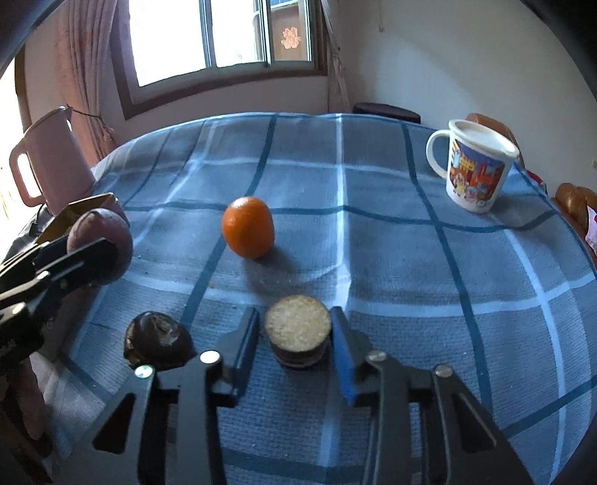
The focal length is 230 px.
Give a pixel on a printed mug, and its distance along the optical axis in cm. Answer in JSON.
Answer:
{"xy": [474, 170], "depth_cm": 18.0}

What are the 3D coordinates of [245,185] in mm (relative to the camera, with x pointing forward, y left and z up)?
(265, 56, 85)

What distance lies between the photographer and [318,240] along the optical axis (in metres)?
0.189

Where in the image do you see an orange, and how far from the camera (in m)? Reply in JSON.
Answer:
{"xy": [248, 232], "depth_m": 0.157}

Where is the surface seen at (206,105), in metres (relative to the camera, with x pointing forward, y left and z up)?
(1.107, 0.519, 0.915)

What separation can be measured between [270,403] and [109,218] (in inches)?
5.57

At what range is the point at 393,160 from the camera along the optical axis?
27.8 centimetres

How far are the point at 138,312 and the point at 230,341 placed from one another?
11.0 centimetres

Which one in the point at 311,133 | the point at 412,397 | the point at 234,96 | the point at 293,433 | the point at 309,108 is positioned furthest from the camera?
the point at 309,108

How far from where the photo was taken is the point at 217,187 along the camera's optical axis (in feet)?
0.855

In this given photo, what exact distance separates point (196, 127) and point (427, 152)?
14.86 inches

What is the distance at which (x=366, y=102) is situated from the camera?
194.6 centimetres

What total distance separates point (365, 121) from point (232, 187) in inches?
8.69

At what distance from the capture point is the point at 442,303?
0.459ft

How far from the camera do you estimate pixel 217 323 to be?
0.142m

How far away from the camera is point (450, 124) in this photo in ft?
0.621

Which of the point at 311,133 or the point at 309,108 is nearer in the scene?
the point at 311,133

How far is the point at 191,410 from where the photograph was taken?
0.050 metres

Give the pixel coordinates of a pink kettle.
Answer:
(49,168)

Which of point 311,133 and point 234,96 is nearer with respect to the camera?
point 311,133

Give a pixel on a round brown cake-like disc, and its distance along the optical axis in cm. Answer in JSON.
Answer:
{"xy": [297, 336], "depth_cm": 10.5}
